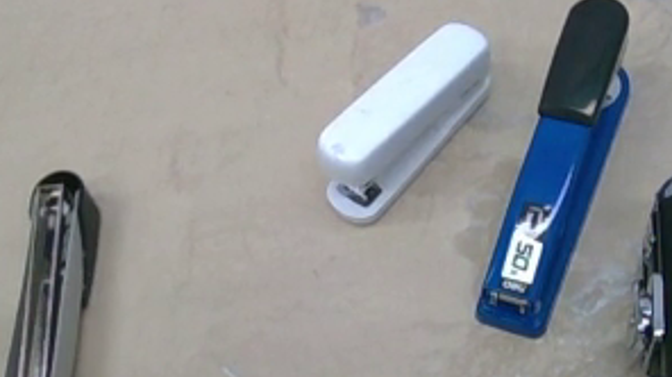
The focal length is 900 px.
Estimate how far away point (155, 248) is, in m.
0.445
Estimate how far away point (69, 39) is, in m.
0.511
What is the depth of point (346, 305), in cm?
41.8
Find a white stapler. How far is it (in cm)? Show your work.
Location: (384, 139)
Edge pixels: (329, 199), (479, 31)
Apparent size = √((479 - 329)² + (199 - 31)²) = 225 px
True size ≈ 10.7 cm
Distance from the camera = focal length × true size / apparent size = 900 × 10.7 / 225 = 42.8 cm
